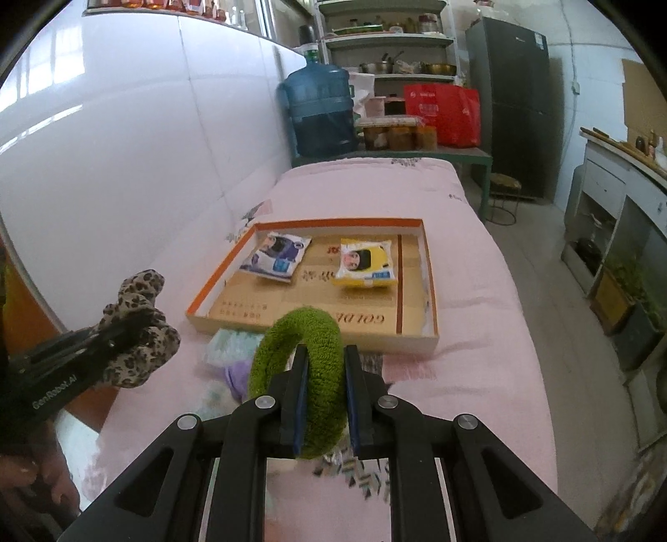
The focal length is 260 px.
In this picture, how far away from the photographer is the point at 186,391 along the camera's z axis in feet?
0.794

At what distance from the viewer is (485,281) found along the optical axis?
30.1cm

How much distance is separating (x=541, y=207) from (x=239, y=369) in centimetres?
227.5

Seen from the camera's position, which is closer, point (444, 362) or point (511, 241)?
point (444, 362)

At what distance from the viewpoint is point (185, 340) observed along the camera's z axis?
303 millimetres

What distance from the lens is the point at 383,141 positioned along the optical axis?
0.877 metres

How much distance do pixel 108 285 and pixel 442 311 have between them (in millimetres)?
447

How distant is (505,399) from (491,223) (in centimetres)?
154.9

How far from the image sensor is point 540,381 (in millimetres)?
183

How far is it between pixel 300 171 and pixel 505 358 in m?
0.750

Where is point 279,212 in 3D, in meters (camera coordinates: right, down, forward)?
(-0.112, -0.165, 0.560)

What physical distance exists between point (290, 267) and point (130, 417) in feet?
0.986

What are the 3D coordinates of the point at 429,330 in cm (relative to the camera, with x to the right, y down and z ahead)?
(10.5, 4.8, 25.2)

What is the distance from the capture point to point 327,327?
0.394 feet

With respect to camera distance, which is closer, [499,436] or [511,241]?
[499,436]

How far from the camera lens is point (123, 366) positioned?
0.119 metres

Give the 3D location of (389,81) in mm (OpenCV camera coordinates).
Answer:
(477, -1592, 1503)

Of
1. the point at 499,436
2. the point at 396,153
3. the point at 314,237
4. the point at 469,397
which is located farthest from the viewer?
the point at 396,153

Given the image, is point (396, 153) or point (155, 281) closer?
point (155, 281)

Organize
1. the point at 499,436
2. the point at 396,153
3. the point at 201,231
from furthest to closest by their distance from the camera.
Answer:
1. the point at 396,153
2. the point at 201,231
3. the point at 499,436

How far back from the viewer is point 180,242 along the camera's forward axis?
41.7 cm

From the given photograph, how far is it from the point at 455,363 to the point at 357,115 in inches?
44.33

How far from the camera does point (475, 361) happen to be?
0.223 m
